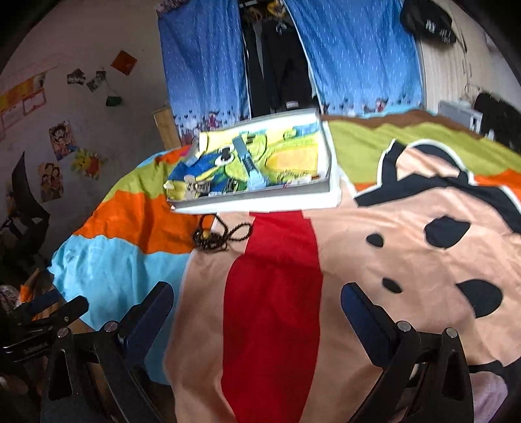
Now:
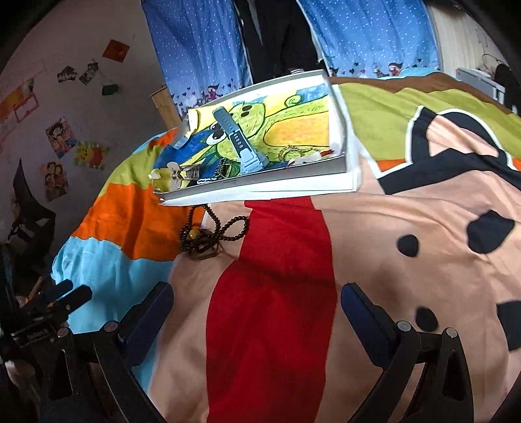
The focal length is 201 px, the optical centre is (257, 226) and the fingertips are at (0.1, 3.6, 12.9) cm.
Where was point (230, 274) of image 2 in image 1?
[238, 265]
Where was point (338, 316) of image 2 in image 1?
[324, 295]
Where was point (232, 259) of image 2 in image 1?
[239, 254]
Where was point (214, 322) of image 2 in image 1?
[228, 298]
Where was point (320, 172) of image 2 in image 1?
[309, 191]
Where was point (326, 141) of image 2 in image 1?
[315, 168]
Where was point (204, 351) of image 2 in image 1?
[221, 321]
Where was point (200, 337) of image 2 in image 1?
[217, 309]
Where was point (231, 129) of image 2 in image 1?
[243, 154]
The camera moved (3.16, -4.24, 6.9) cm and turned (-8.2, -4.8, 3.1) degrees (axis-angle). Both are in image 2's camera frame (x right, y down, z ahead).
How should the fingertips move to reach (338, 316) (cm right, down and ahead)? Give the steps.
In image 1: (324, 295)
Lens distortion: too large to triangulate
Depth by eye ~ 15.1 cm
Right of the camera ~ 7.0 cm
Down from the camera ~ 7.8 cm
Offset = (right, down, depth) - fingertips = (7.0, 7.8, 15.1) - (0.1, 3.6, 12.9) = (6.9, 4.2, 2.2) cm
Between the fingers? no
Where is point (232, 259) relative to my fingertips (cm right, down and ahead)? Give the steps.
In image 1: (239, 254)
Lens distortion: small
Without the rotation = (239, 254) rotated by (8.2, 4.8, -3.1) degrees = (257, 225)
Parallax in y = 225 - 259 = -34 px
Pixels from centre = 225 - 226 = -1 px
Depth = (focal length * move down - pixels from centre * move ahead) / parallax = (201 * (-4.24) - (-1) * 6.9) / (-34) = (-852.24 - (-6.9)) / (-34) = -845.34 / (-34) = 24.9 cm
Right of the camera = (x - centre x) * depth / focal length = (232 - 257) * 24.9 / 201 = -3.1 cm
Down from the camera = (y - centre y) * depth / focal length = (259 - 226) * 24.9 / 201 = 4.1 cm
Offset = (right, down, depth) - fingertips = (-3.1, 4.1, 24.9) - (0.1, 3.6, 12.9) = (-3.2, 0.5, 12.0) cm
Between the fingers? no
